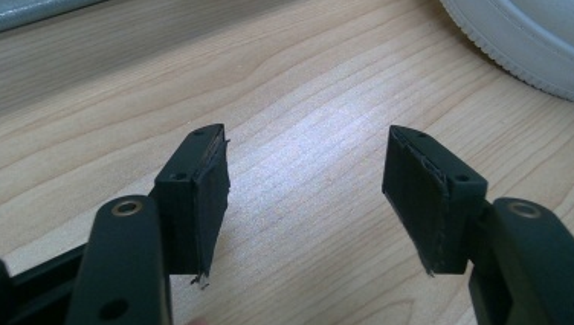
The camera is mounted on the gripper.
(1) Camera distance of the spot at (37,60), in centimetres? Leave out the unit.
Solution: 14.9
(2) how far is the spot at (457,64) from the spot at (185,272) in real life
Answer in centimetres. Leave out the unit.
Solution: 18.3
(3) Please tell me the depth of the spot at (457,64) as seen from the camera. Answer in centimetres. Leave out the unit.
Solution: 18.8
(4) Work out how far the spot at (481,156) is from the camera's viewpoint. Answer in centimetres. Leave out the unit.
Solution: 16.5
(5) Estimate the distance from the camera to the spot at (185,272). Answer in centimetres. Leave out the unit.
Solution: 8.2
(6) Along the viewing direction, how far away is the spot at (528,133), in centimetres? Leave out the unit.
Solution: 17.6
